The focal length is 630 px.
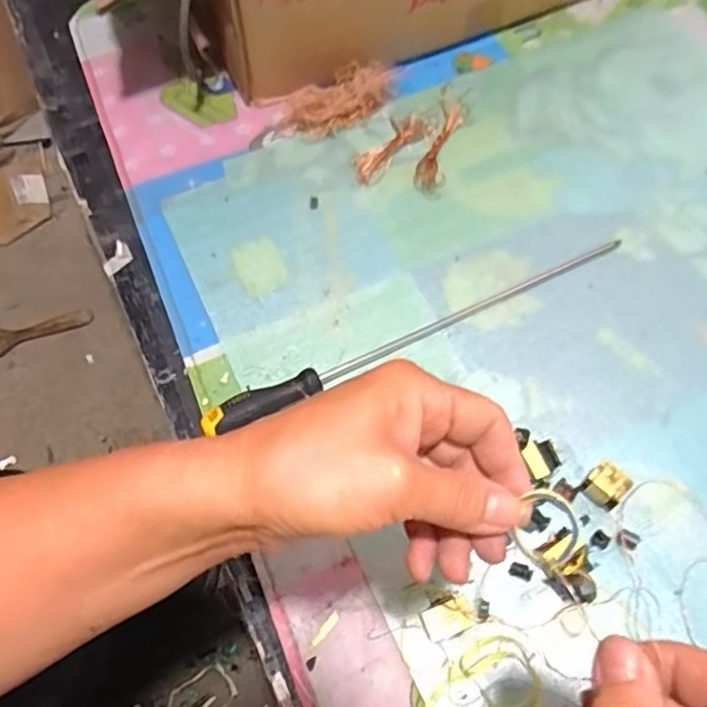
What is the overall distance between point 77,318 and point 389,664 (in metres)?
0.679

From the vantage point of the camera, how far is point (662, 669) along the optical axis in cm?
21.1

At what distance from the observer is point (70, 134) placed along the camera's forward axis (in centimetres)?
67.1

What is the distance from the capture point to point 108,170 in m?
0.644

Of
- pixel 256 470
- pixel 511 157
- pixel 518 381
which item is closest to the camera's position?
pixel 256 470

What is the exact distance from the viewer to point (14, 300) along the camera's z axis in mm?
910

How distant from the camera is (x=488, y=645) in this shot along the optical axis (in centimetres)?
40.9

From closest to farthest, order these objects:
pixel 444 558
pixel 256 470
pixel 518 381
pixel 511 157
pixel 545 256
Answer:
pixel 256 470, pixel 444 558, pixel 518 381, pixel 545 256, pixel 511 157

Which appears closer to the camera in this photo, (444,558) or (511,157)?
(444,558)

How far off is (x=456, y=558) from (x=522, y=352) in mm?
290

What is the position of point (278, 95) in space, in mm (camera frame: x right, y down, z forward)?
(-80, -273, 664)

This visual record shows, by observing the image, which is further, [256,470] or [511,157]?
[511,157]

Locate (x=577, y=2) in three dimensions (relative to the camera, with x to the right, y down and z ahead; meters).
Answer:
(0.258, -0.404, 0.721)

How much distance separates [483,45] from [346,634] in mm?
632

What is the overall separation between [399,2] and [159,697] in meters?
0.752

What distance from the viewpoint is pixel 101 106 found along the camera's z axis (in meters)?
0.683

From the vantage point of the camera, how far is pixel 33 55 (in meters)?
0.732

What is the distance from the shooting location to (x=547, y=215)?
23.03 inches

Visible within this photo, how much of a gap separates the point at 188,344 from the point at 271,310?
0.077 metres

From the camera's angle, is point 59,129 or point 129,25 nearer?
point 59,129

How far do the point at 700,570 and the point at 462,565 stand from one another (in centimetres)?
27.1

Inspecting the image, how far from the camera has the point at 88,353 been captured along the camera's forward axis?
2.855 feet

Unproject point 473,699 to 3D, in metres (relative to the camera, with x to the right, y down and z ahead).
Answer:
(0.076, 0.218, 0.396)
